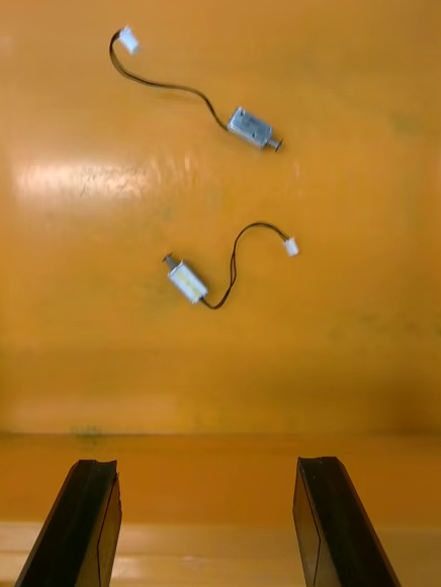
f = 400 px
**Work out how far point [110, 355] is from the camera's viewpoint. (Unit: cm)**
Around 22.5 cm.

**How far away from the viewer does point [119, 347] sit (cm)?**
About 22.4 cm from the camera.

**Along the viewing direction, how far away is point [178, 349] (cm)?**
About 22.3 cm from the camera.

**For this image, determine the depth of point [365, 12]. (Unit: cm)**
About 18.8 cm from the camera.

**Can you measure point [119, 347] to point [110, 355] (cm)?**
Looks like 0.7 cm.

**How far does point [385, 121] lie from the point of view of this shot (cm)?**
Close to 19.7 cm.

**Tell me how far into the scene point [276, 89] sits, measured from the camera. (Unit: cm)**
I'd say 19.6 cm.

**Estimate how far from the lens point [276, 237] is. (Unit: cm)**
Point [276, 237] sits about 20.9 cm away.

